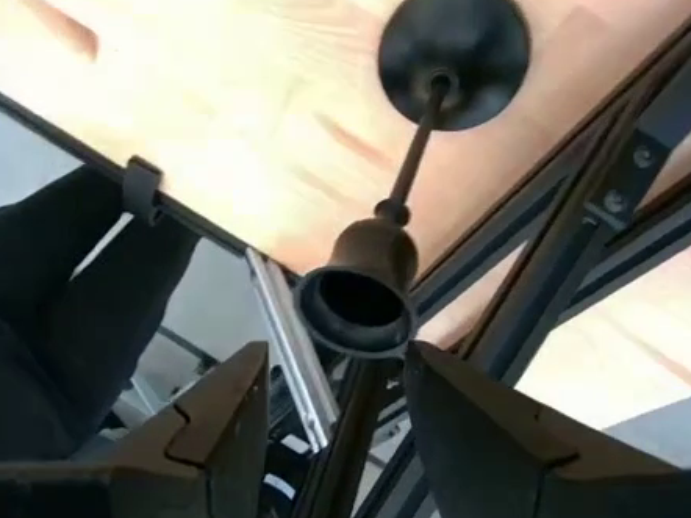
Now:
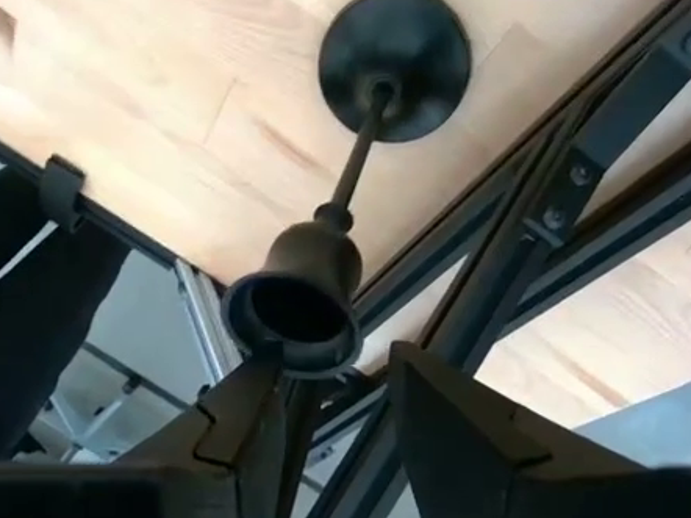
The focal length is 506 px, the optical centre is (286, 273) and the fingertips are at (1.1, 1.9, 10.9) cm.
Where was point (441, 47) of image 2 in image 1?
[498, 37]
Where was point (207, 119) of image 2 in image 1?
[274, 117]
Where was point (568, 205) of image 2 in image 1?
[630, 189]
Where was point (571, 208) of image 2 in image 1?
[633, 192]
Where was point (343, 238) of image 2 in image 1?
[400, 232]
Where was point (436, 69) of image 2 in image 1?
[494, 58]
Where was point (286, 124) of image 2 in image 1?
[349, 118]
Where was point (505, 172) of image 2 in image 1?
[568, 155]
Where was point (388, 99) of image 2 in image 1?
[446, 91]
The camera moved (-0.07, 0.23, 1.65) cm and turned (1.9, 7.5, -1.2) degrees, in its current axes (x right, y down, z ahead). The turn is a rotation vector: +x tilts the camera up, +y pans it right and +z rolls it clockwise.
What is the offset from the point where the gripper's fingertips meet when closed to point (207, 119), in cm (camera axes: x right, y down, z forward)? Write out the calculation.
Same point in image 1: (274, 117)
Lens distortion: small, but the point shifts too little to triangulate reliably
Depth by eye: about 27.7 cm
Right of the camera = (x - centre x) * depth / focal length = (207 - 286) * 27.7 / 506 = -4.3 cm
Down from the camera = (y - centre y) * depth / focal length = (119 - 273) * 27.7 / 506 = -8.4 cm
Offset = (right, down, depth) - fingertips = (-4.3, -8.4, 27.7) - (1.1, 1.9, 10.9) = (-5.4, -10.3, 16.8) cm
Would the fingertips close on that exact spot? no
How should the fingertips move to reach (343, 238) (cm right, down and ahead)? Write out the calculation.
Same point in image 1: (400, 232)
Lens distortion: small
Corrected for the turn = (400, 232) rotated by (-1.9, -7.5, 1.2) degrees = (332, 251)
Shift in y = 251 - 238 = 13 px
Pixels from centre = 251 - 273 = -22 px
Depth = (focal length * move down - pixels from centre * move ahead) / shift = (506 * 0.23 - (-22) * 1.65) / 13 = (116.38 - (-36.3)) / 13 = 152.68 / 13 = 11.7 cm
Right of the camera = (x - centre x) * depth / focal length = (343 - 286) * 11.7 / 506 = 1.3 cm
Down from the camera = (y - centre y) * depth / focal length = (238 - 273) * 11.7 / 506 = -0.8 cm
Offset = (right, down, depth) - fingertips = (1.3, -0.8, 11.7) - (1.1, 1.9, 10.9) = (0.2, -2.7, 0.8) cm
Would the fingertips close on that exact spot? no
